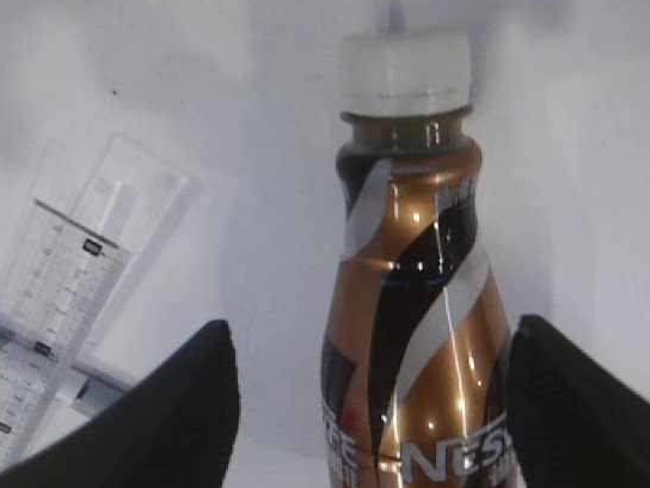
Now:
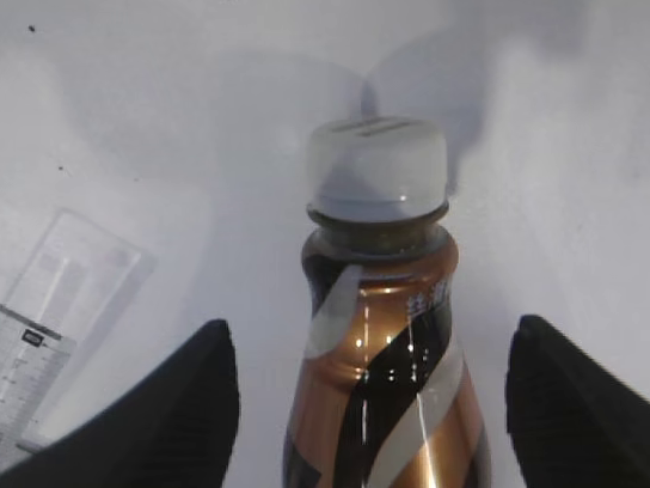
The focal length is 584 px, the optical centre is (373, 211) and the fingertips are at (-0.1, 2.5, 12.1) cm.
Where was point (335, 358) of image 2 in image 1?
[369, 251]
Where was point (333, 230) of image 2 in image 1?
[366, 129]
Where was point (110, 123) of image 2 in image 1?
[156, 47]
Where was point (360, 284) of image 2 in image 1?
[390, 177]
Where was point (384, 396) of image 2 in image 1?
[413, 288]
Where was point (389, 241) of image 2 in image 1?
[417, 136]
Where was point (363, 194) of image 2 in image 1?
[393, 88]
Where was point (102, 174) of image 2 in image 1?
[151, 98]
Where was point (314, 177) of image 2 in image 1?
[346, 80]
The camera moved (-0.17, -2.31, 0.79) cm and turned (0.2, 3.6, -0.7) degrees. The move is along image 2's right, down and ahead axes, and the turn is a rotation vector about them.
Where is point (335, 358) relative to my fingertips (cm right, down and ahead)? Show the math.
Match in image 1: (369, 251)
Lens distortion: small
With the camera's turn undone = (369, 251) rotated by (-0.2, -3.6, 0.7) degrees = (332, 253)
Disparity in y = 253 - 358 = -105 px
Pixels from centre = 253 - 211 = 42 px
Depth = (focal length * move down - pixels from centre * move ahead) / disparity = (584 * (-2.31) - 42 * 0.79) / (-105) = (-1349.04 - 33.18) / (-105) = -1382.22 / (-105) = 13.2 cm
Right of the camera = (x - centre x) * depth / focal length = (335 - 373) * 13.2 / 584 = -0.9 cm
Down from the camera = (y - centre y) * depth / focal length = (358 - 211) * 13.2 / 584 = 3.3 cm
Offset = (right, down, depth) - fingertips = (-0.9, 3.3, 13.2) - (-0.1, 2.5, 12.1) = (-0.8, 0.8, 1.1) cm
Between the fingers? maybe
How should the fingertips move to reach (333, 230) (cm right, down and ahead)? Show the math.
Match in image 1: (366, 129)
Lens distortion: small
With the camera's turn undone = (366, 129) rotated by (-0.2, -3.6, 0.7) degrees = (330, 131)
Disparity in y = 131 - 230 = -99 px
Pixels from centre = 131 - 211 = -80 px
Depth = (focal length * move down - pixels from centre * move ahead) / disparity = (584 * (-2.31) - (-80) * 0.79) / (-99) = (-1349.04 - (-63.2)) / (-99) = -1285.84 / (-99) = 13.0 cm
Right of the camera = (x - centre x) * depth / focal length = (333 - 373) * 13.0 / 584 = -0.9 cm
Down from the camera = (y - centre y) * depth / focal length = (230 - 211) * 13.0 / 584 = 0.4 cm
Offset = (right, down, depth) - fingertips = (-0.9, 0.4, 13.0) - (-0.1, 2.5, 12.1) = (-0.8, -2.1, 0.9) cm
Between the fingers? no
